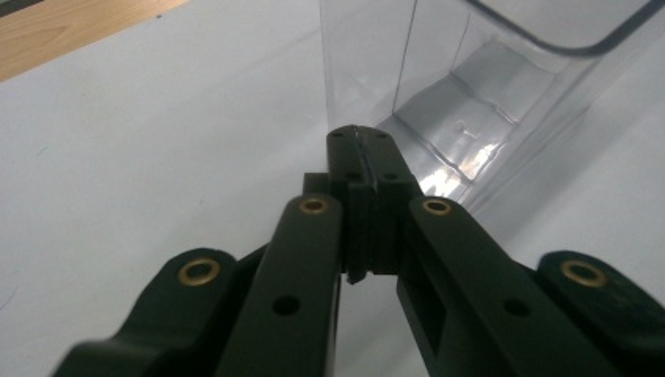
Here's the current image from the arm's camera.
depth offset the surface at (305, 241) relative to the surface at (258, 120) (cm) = -10
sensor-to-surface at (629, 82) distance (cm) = 17
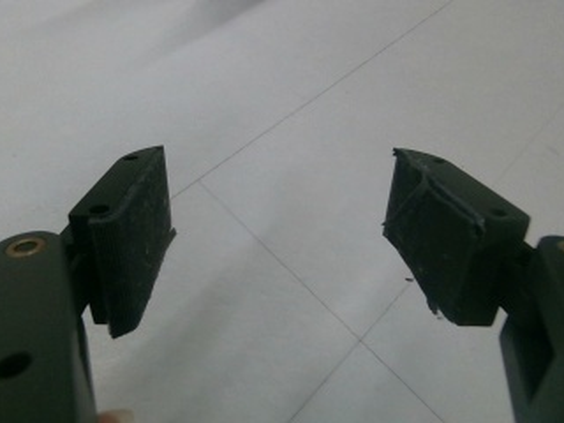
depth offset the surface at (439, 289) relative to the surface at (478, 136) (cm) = -11
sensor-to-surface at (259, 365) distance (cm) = 13
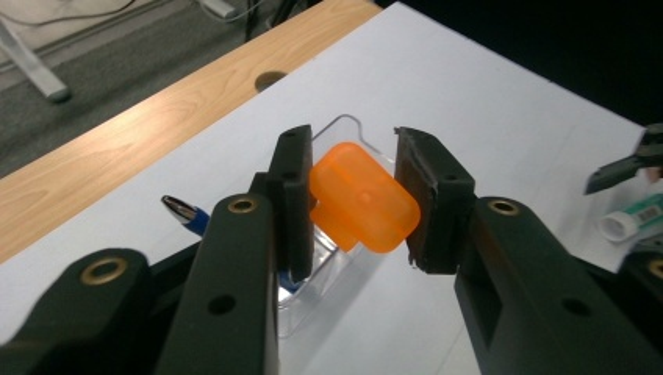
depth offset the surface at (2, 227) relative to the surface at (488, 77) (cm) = -15
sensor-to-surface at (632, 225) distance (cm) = 31
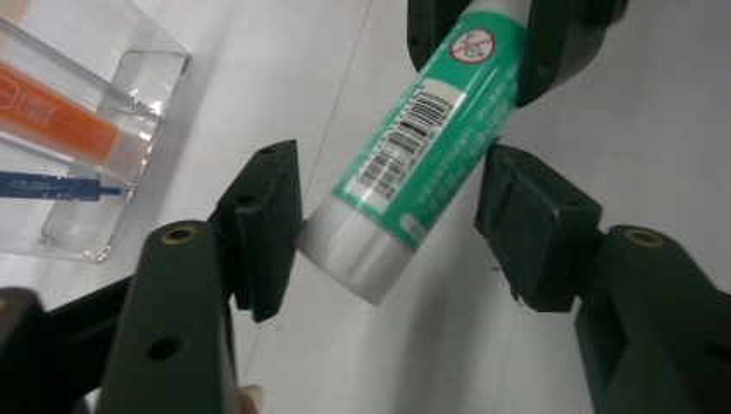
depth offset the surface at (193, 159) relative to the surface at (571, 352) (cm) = 7
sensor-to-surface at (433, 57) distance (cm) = 9
